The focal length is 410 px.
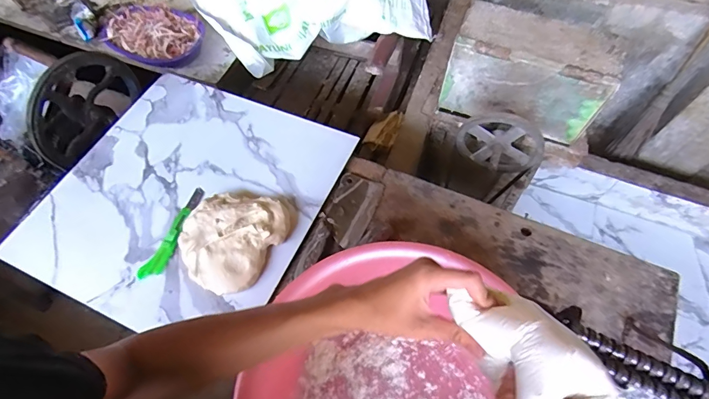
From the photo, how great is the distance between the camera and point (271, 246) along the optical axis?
2.270 ft

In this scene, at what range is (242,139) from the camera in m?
0.823

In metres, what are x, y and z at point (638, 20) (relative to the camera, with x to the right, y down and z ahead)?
(1.022, -0.643, 1.485)

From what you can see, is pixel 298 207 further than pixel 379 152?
No

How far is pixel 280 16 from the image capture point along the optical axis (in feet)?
3.961

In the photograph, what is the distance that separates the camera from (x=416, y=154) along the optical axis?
111.6 cm

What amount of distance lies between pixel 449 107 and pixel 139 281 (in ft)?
2.673

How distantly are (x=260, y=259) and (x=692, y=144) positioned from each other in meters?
1.806

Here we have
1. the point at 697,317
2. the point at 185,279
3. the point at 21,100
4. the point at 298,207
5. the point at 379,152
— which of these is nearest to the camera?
the point at 185,279

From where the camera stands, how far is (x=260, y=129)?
842 mm

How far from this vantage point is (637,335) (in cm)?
64.4

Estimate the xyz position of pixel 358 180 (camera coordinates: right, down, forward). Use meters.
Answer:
(0.007, -0.035, 0.780)

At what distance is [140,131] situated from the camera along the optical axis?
32.88 inches

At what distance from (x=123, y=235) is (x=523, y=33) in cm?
89.2

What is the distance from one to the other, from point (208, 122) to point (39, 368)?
629mm

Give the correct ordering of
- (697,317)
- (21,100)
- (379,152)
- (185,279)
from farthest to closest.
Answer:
(697,317) > (379,152) > (21,100) > (185,279)

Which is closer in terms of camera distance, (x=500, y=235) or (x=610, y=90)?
(x=500, y=235)

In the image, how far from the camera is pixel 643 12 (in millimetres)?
1471

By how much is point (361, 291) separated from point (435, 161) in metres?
0.832

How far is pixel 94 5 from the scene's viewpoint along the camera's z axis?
1359 millimetres

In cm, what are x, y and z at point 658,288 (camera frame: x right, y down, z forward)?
(50.8, 14.8, 69.0)

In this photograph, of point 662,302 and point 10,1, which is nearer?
point 662,302

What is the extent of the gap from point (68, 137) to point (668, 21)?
1.876 meters
